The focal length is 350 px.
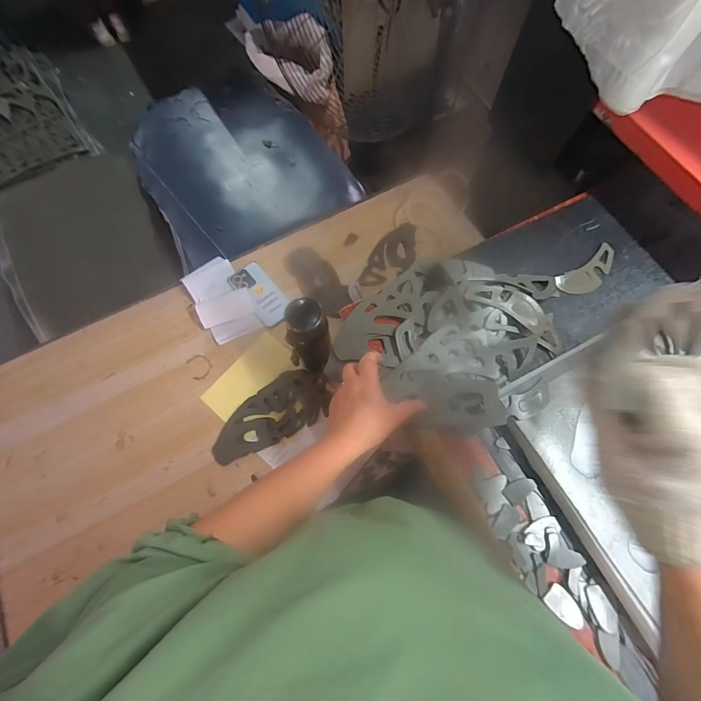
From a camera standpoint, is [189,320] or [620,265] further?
[189,320]

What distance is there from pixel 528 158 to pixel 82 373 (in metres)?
1.034

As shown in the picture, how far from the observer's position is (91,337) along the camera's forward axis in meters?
0.797

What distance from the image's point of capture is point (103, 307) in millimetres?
1338

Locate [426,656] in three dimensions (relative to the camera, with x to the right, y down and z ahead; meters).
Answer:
(0.042, 0.170, 0.194)

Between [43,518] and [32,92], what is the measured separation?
230.6cm

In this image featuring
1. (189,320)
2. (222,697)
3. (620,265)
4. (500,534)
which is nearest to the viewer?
(222,697)

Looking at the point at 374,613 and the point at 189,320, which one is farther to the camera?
the point at 189,320

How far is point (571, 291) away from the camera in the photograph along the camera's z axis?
1.716 feet

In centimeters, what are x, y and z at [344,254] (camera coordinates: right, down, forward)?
(-1.3, -23.3, 84.4)

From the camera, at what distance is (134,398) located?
74.5cm

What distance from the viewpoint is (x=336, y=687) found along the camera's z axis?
0.174 metres

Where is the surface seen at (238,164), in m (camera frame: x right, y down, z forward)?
(-0.397, -0.657, 1.234)

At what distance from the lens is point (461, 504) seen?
43.4cm

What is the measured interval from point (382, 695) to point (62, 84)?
9.717 ft

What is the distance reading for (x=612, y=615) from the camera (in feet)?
1.302

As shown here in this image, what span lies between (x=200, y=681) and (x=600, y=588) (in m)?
0.446

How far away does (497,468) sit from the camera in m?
0.442

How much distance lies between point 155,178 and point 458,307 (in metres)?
1.246

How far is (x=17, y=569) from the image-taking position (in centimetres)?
64.2

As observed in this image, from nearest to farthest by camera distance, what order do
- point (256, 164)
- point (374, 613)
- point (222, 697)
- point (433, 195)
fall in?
point (222, 697) → point (374, 613) → point (433, 195) → point (256, 164)

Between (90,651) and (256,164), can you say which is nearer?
(90,651)

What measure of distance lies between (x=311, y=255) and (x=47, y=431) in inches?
27.01
